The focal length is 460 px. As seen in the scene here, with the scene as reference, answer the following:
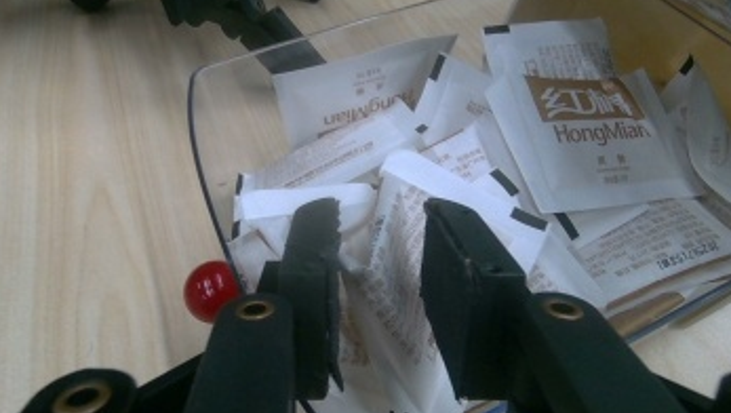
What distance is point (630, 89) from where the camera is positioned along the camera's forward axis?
165mm

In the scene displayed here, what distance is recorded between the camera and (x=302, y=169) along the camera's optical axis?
0.498 ft

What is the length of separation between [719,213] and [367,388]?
0.400 ft

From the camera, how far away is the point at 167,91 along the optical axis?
21.5 cm

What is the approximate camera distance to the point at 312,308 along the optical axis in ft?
0.241

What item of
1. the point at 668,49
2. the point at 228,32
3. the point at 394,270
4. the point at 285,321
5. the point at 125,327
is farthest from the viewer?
the point at 228,32

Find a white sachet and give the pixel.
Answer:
(388, 258)

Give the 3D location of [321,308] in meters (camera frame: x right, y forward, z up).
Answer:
(-0.007, 0.074, -0.016)

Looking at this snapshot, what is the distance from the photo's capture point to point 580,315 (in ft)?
0.221

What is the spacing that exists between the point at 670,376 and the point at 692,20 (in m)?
0.124

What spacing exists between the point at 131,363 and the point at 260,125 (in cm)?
8.8

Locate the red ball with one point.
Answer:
(209, 291)

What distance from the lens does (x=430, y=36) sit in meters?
0.164

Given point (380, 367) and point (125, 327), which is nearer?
point (380, 367)

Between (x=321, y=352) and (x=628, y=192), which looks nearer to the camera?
(x=321, y=352)

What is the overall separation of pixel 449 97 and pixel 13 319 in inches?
6.37

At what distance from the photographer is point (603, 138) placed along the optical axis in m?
0.151

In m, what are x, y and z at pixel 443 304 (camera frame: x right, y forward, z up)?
(0.014, 0.083, -0.017)

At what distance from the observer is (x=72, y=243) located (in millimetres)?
158
